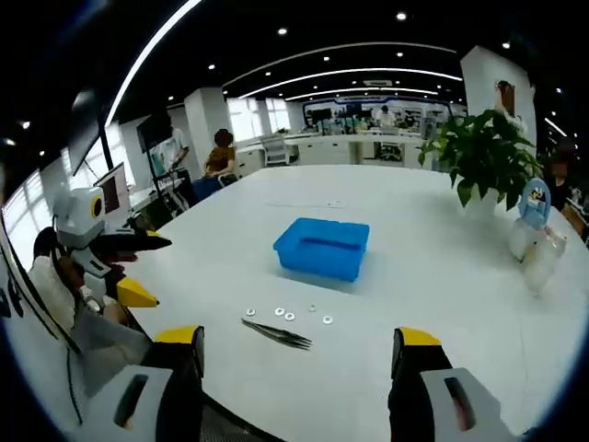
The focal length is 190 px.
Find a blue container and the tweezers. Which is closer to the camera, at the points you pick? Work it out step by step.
Blue container: pixel (324, 248), depth: about 42.0 cm
Tweezers: pixel (282, 336), depth: about 25.7 cm
Depths: 25.7 < 42.0
Closer: tweezers
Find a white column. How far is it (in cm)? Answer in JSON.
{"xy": [207, 110], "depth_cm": 340.7}
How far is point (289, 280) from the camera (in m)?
0.358
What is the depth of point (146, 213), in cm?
223.6
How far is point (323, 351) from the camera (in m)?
0.228
